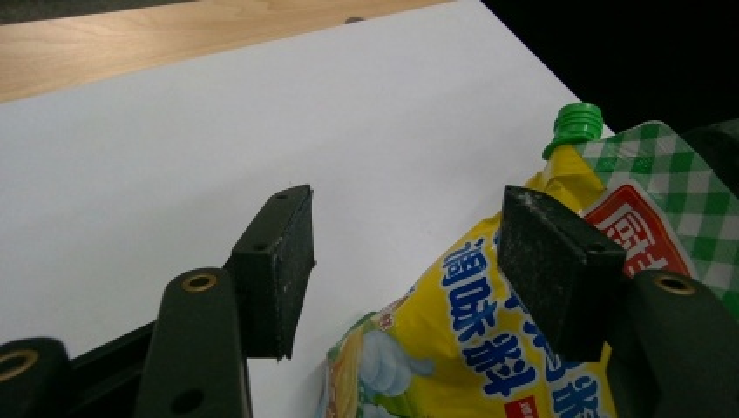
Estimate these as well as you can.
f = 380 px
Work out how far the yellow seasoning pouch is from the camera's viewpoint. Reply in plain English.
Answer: It's about 13.8 centimeters away.
